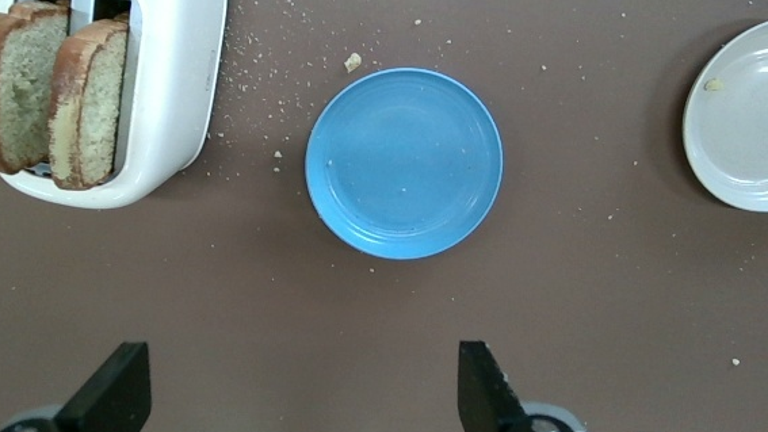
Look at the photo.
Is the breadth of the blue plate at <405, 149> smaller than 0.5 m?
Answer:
yes
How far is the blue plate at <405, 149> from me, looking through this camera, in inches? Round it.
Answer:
about 21 in
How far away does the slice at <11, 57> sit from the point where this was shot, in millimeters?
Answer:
about 312 mm
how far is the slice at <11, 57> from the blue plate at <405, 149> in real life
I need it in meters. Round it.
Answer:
about 0.35 m
